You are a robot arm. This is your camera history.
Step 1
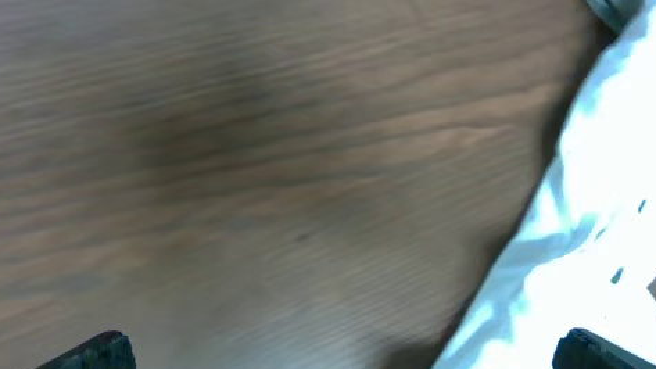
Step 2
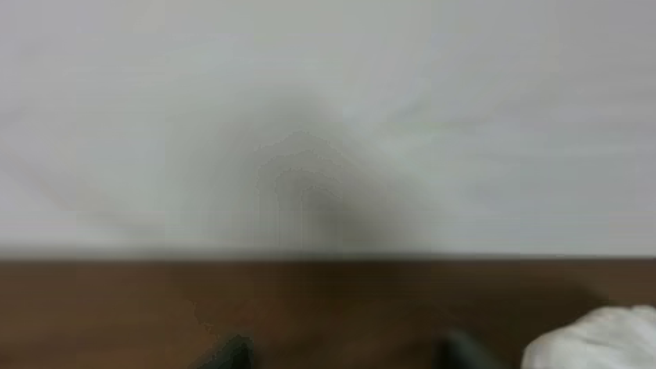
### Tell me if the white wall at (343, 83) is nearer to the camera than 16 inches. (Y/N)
Y.

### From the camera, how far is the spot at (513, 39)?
8.6 inches.

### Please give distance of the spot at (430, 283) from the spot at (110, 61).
10.4 inches.

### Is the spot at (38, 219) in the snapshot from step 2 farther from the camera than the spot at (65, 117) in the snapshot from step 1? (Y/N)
Y.

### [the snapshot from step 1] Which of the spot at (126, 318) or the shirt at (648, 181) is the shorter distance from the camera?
The spot at (126, 318).

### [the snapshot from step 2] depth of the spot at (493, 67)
9.1 inches.

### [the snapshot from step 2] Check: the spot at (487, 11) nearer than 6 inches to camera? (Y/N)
N.

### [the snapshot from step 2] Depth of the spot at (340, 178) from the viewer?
11.6 inches.

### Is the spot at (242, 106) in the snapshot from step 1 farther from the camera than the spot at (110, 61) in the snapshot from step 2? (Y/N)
Y.

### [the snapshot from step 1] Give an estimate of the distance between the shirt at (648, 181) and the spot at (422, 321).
7.0 inches.

